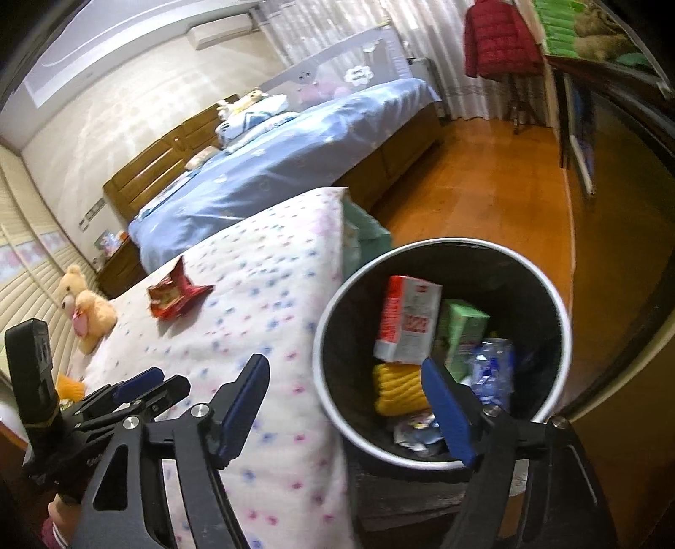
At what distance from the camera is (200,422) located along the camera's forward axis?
2.53 inches

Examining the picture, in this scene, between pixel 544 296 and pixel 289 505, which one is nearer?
pixel 289 505

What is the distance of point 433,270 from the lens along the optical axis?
25.4cm

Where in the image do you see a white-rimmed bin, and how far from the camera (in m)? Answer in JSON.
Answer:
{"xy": [324, 321], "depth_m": 0.223}

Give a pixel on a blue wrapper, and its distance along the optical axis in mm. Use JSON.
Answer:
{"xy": [494, 372], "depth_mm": 194}

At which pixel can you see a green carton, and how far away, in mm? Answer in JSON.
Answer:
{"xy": [462, 330], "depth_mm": 237}

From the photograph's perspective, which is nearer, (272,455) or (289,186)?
(272,455)

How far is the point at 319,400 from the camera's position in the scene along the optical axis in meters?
0.17

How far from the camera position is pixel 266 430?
0.16 m

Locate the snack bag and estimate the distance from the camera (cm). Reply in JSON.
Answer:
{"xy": [176, 296], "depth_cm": 29.1}

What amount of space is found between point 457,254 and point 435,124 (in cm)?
163.1

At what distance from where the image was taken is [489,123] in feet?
5.21

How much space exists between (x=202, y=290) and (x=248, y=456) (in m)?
0.23

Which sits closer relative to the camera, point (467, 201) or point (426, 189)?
point (467, 201)

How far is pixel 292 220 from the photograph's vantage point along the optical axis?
34.4 cm

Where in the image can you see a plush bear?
[84, 308]

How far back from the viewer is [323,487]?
0.13m

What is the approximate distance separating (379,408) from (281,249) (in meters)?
0.21

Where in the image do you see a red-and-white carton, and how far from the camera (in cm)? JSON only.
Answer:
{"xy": [407, 325], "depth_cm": 24.2}

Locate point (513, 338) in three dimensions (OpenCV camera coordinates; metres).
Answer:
(0.176, 0.049, 0.222)

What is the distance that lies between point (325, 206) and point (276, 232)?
0.08m

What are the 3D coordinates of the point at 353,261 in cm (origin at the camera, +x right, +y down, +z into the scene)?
(1.6, -4.1, 35.9)

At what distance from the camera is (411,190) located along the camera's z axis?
120.8 cm
